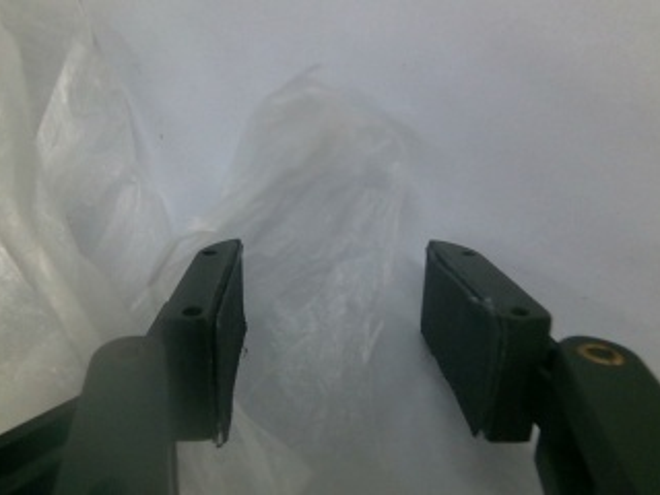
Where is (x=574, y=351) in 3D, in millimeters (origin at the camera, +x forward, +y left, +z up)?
(69, -36, -15)

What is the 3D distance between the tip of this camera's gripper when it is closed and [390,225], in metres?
0.022

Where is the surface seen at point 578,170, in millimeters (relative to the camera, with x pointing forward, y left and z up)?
(128, -68, 21)

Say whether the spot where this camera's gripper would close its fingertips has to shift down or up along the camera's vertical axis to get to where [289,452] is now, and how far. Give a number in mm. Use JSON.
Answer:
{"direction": "down", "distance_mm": 43}

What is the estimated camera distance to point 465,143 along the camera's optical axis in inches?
5.22

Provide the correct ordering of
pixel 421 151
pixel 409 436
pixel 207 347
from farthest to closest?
pixel 421 151 > pixel 409 436 > pixel 207 347

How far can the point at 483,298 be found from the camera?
74mm

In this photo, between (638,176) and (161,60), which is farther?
(161,60)

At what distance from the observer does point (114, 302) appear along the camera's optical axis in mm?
101

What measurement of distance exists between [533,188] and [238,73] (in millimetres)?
98

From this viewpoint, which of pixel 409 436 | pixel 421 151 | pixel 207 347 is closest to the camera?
pixel 207 347

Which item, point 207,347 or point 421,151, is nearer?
point 207,347

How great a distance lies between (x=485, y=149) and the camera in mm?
132

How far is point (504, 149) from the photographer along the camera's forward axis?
0.430 ft

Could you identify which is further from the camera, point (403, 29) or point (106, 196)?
point (403, 29)

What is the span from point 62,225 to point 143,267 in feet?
0.089

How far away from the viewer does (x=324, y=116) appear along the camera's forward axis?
127 millimetres

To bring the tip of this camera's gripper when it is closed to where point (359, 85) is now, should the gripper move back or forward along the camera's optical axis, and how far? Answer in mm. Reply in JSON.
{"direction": "forward", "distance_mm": 29}

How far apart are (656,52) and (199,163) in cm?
13.9

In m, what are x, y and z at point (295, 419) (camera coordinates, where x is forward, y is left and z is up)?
(0.110, 0.009, -0.043)

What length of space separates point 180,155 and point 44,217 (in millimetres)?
43

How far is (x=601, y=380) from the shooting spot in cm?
6.4

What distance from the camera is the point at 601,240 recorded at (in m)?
0.121

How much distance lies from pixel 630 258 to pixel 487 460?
0.204 feet

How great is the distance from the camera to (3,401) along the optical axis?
9.3 cm

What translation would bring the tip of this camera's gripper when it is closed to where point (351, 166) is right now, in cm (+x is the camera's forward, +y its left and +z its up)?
(0.0, -0.6, 2.7)

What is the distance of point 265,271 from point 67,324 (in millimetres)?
48
